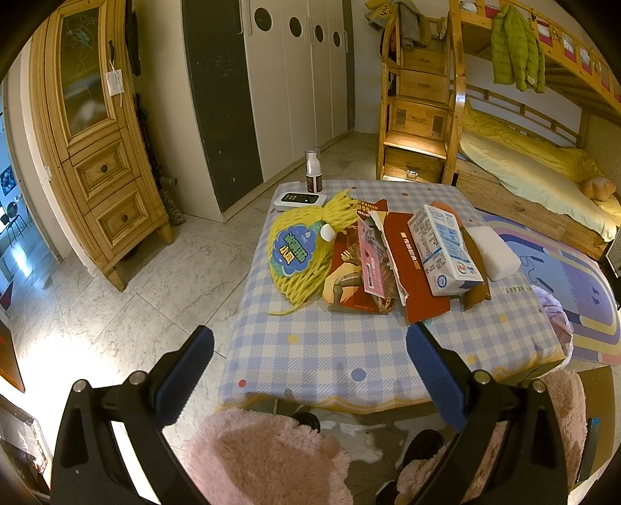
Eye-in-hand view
How far is point (211, 366) from where the picture was taken? No need to be exact.
66 centimetres
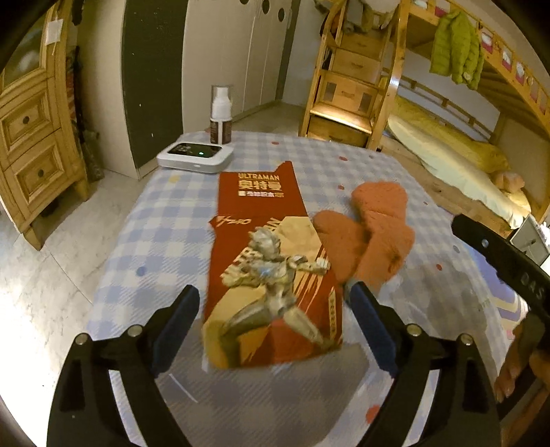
How far is point (281, 173) from where the picture was taken? No need to be exact.
23 centimetres
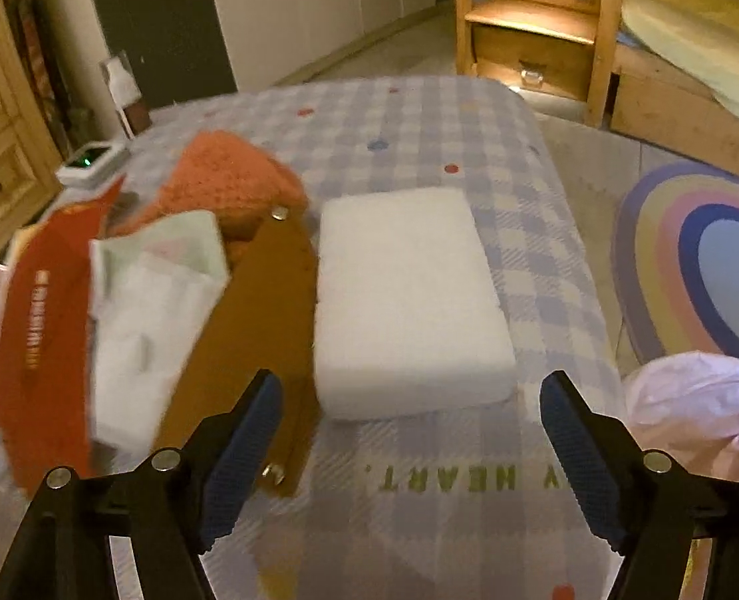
How far is point (239, 413) from where the picture was taken? No need to be exact.
9 centimetres
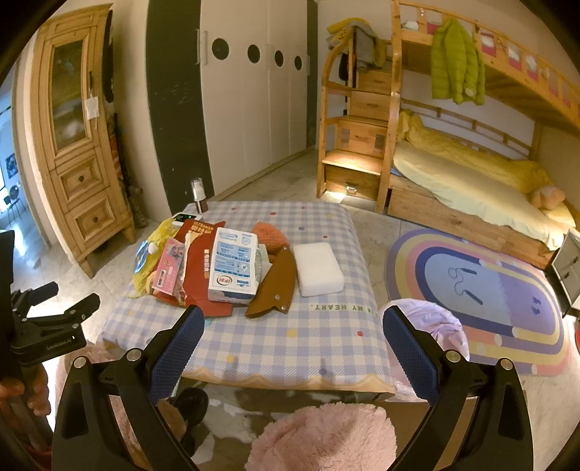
How far is point (233, 417) from where the picture was taken? No need to be exact.
50 centimetres
